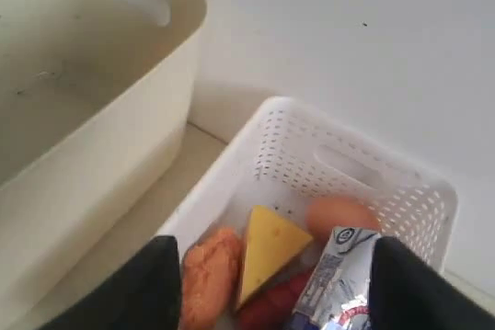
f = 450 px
The z-distance from the camera to the small white lattice basket at pixel (284, 138) is 34 cm.
Measured left/right from the fingertips, the small white lattice basket at pixel (284, 138) sits 1 cm right.
From the hand camera's perspective, the blue-white carton at pixel (326, 317) is offset from the gripper centerline by 11 cm down.
